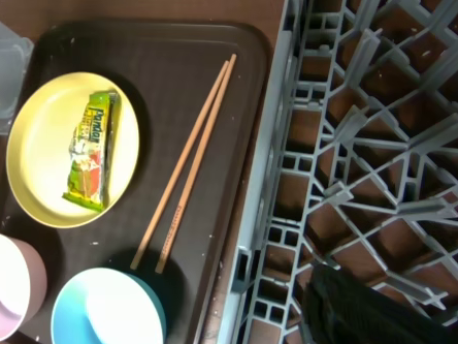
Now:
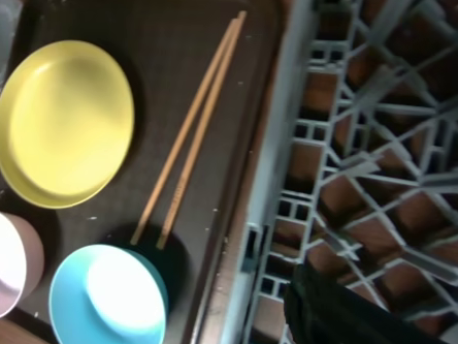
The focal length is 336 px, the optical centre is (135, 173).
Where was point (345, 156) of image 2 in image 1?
[328, 186]
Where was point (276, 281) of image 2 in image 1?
[269, 305]
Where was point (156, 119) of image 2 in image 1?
[155, 150]
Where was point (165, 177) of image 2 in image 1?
[163, 204]
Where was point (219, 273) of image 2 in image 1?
[215, 297]
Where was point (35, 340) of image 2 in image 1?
out of view
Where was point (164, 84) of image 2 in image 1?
[163, 118]
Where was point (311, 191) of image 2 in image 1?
[300, 219]
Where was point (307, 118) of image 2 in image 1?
[294, 150]
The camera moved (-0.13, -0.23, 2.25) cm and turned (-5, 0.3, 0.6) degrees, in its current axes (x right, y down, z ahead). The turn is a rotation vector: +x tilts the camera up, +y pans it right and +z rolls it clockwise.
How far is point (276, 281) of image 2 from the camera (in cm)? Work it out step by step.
Same point in image 1: (269, 305)
Lens distortion: small
Without the rotation = (269, 305) rotated by (5, -0.3, -0.6) degrees = (264, 271)
Parallax in x = 264 - 276 = -12 px
Pixels from centre = 264 - 135 = 129 px
Depth = (focal length × move right - pixels from centre × move ahead) / parallax = (336 × (-0.13) - 129 × 2.25) / (-12) = (-43.68 - 290.25) / (-12) = -333.93 / (-12) = 27.8 cm
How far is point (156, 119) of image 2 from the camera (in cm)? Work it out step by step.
Same point in image 1: (155, 150)
Lens distortion: small
Without the rotation = (155, 150) rotated by (5, -0.3, -0.6) degrees = (153, 120)
Parallax in x = 153 - 156 = -3 px, too small to triangulate
Estimated depth ≈ 34.2 cm
